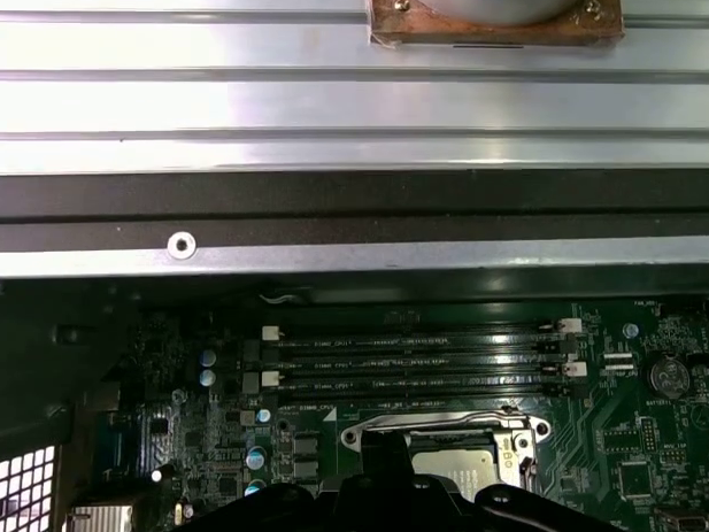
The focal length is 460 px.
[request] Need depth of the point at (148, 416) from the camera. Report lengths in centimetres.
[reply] It's 21.5 cm away.
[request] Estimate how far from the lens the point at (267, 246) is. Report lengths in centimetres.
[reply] Depth: 8.2 cm.
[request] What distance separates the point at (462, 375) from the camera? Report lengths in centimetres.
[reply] I'd estimate 22.3 cm.
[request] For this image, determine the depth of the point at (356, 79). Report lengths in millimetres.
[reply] It's about 276 mm away.
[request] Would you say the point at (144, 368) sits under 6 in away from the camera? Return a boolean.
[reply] false
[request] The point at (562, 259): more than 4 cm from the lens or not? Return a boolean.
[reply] true
